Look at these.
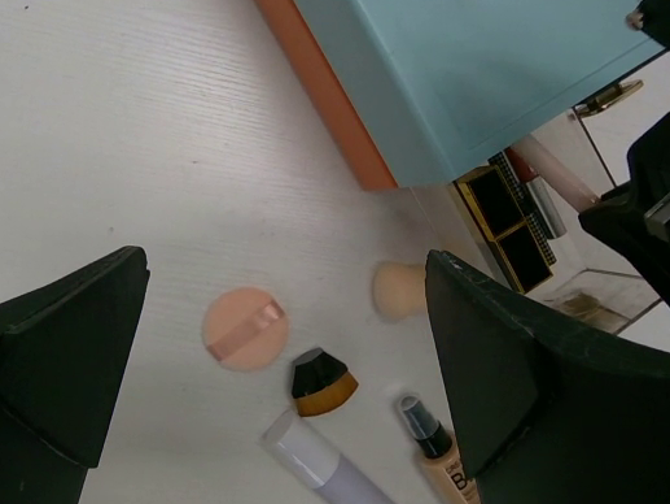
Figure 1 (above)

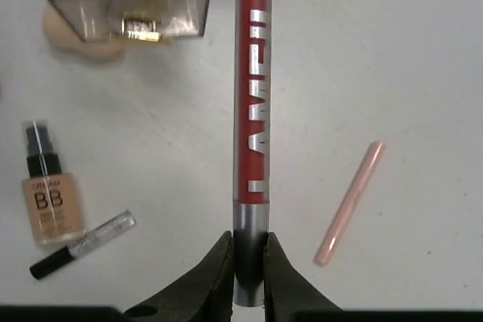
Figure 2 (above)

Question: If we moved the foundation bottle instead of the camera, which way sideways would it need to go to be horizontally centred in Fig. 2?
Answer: right

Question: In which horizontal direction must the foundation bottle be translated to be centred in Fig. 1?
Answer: left

